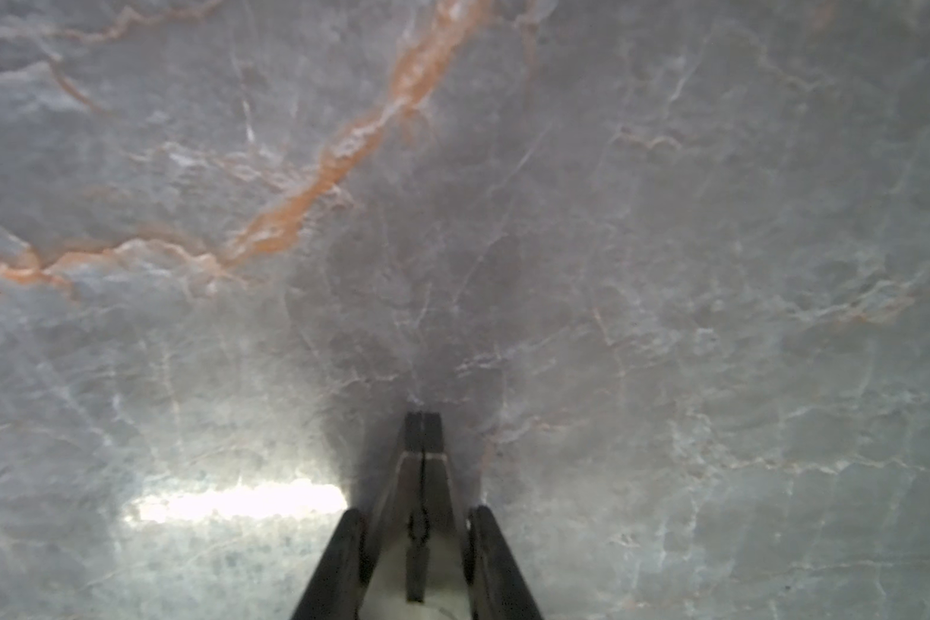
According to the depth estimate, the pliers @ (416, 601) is 80 millimetres from the camera.
